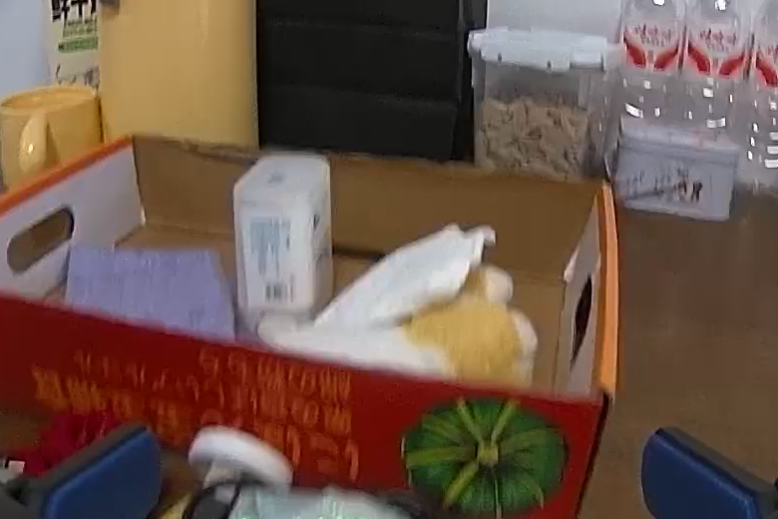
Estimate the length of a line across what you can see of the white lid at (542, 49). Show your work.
Real size: about 11.7 cm
Edges: (469, 43), (607, 55)
Apparent size = sqrt((607 - 469)^2 + (55 - 43)^2) = 139 px
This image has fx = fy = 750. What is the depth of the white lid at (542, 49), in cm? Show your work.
Distance = focal length * real size / apparent size = 750 * 11.7 / 139 = 63.1 cm
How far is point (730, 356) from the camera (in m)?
0.401
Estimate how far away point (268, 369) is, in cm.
26.4
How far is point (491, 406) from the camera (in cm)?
24.8
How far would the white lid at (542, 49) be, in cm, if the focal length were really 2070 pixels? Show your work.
Distance = focal length * real size / apparent size = 2070 * 11.7 / 139 = 174.2 cm
